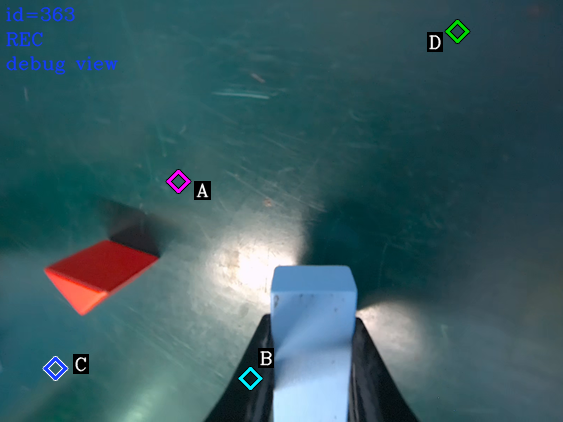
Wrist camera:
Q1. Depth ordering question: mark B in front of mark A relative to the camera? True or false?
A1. True.

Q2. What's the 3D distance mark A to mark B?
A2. 0.082 m.

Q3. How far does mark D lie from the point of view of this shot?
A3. 0.065 m.

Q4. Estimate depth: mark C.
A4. 0.202 m.

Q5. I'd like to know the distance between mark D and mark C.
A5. 0.312 m.

